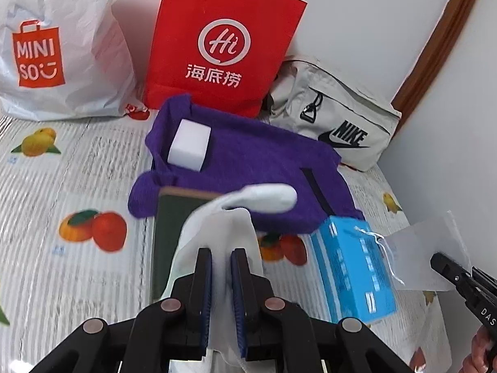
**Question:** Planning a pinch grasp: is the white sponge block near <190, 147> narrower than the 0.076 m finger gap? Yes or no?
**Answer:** Yes.

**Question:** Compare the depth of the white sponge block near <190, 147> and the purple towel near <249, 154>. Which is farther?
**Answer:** The purple towel.

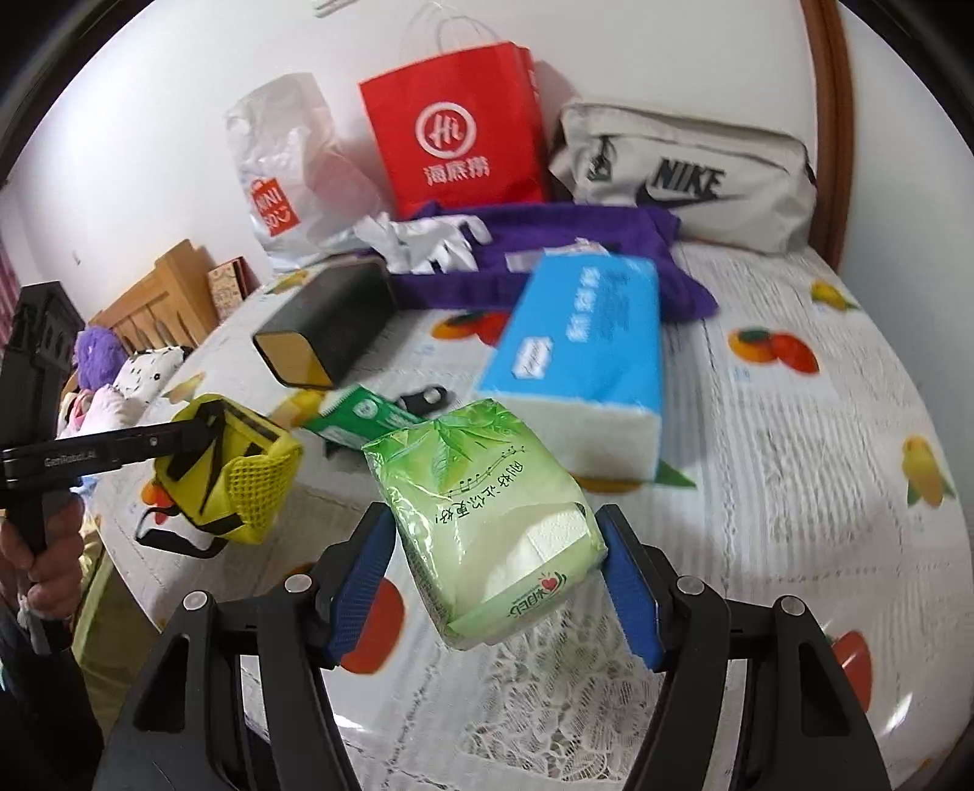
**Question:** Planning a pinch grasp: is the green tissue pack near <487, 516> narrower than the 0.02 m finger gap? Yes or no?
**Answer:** No.

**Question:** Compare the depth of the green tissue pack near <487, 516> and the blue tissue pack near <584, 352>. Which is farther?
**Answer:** The blue tissue pack.

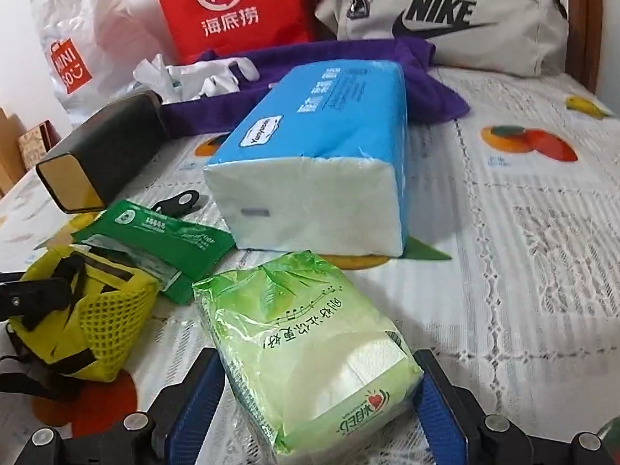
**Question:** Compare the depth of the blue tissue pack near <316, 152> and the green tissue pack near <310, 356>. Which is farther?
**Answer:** The blue tissue pack.

